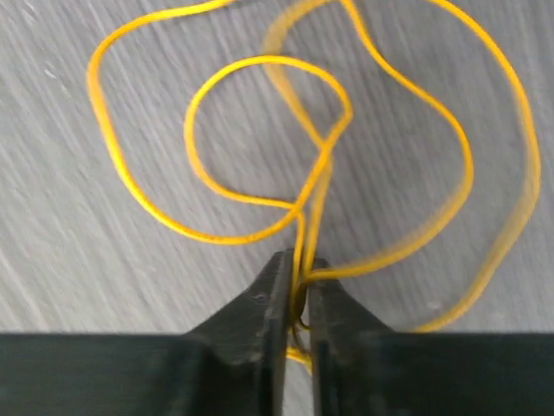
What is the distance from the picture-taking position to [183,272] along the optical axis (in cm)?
16.0

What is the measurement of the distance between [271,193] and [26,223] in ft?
0.301

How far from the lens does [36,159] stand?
0.157m

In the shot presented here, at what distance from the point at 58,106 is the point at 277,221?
0.082 meters

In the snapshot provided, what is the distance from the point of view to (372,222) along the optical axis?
145 millimetres

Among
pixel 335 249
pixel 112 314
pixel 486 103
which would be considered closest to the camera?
pixel 486 103

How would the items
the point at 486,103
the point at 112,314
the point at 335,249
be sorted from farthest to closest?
the point at 112,314 → the point at 335,249 → the point at 486,103

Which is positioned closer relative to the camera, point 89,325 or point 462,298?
point 462,298

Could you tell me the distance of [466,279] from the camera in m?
0.146

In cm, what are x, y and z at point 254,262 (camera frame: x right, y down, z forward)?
(-0.8, 1.9, 15.5)

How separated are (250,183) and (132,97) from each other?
0.156 feet

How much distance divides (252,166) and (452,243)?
0.072 metres

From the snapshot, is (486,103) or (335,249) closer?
(486,103)

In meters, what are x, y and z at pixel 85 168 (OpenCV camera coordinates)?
(-0.066, -0.013, 0.155)

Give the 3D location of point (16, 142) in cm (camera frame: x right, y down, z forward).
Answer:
(-9.0, -2.2, 15.6)

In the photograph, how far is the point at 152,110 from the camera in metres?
0.146

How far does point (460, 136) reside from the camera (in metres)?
0.133

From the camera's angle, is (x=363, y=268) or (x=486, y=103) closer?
(x=486, y=103)

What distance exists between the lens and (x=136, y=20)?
0.455 feet

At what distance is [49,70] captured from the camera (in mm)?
147

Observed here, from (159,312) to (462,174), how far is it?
0.120 metres

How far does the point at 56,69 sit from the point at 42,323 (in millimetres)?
97

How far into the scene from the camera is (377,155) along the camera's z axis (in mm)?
139
